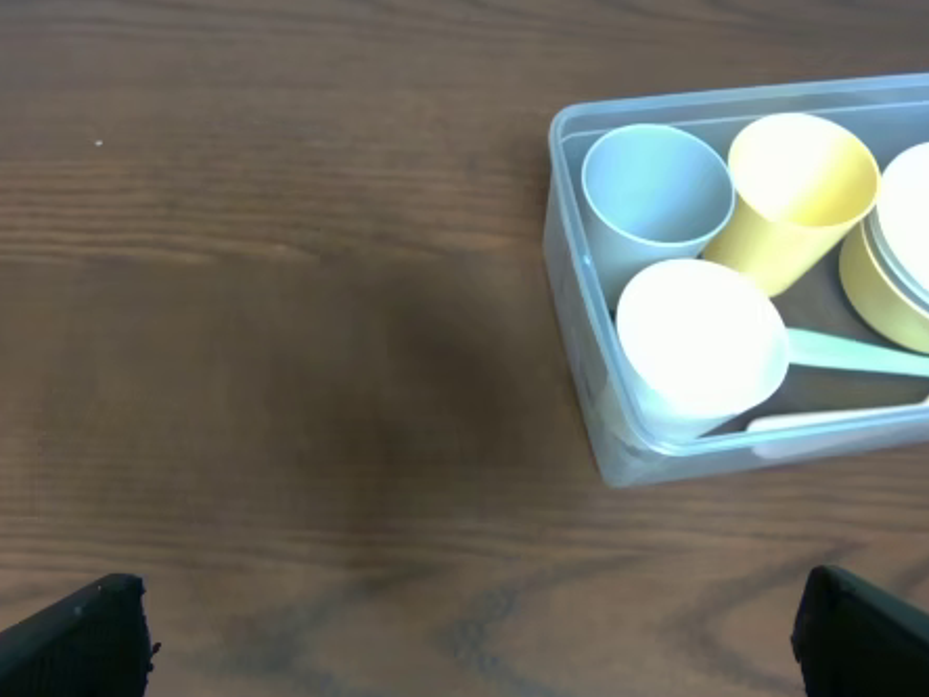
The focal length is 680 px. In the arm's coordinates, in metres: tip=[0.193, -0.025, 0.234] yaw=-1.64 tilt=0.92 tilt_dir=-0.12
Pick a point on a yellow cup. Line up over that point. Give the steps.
Yellow cup: pixel (804, 172)
Going straight down, the gripper lands at: (421, 670)
Offset right in the picture: about 0.198 m
Offset up in the picture: about 0.244 m
Picture right, in the arm's axes = (cos(yaw), sin(yaw)) = (cos(-1.64), sin(-1.64)) = (-0.069, -0.998)
Picture up, in the arm's axes = (-sin(yaw), cos(yaw)) = (0.998, -0.069)
Move = offset right * picture right + offset up * picture up = 0.198 * (-0.069, -0.998) + 0.244 * (0.998, -0.069) = (0.230, -0.214) m
New position = tip + move = (0.193, -0.025) + (0.230, -0.214) = (0.423, -0.239) m
Length of the move = sqrt(0.230^2 + (-0.214)^2) = 0.314 m
Already lined up (within 0.02 m)? 0.314 >= 0.02, so no
